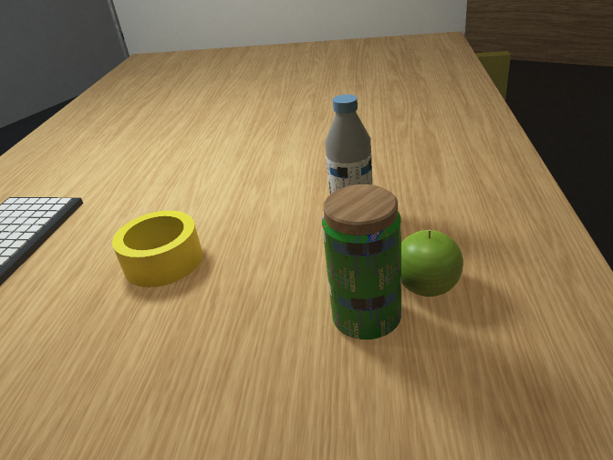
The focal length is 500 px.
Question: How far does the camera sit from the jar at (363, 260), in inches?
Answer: Estimated at 18.2 inches.

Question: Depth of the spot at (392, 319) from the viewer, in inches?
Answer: About 20.4 inches.

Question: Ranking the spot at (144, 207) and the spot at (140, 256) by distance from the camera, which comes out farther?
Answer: That would be the spot at (144, 207).

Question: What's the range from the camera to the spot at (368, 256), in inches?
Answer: It's 18.1 inches away.

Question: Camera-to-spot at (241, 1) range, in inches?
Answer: Approximately 59.0 inches.

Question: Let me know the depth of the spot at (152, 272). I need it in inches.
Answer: Roughly 24.9 inches from the viewpoint.

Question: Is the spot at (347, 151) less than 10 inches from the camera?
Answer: No.

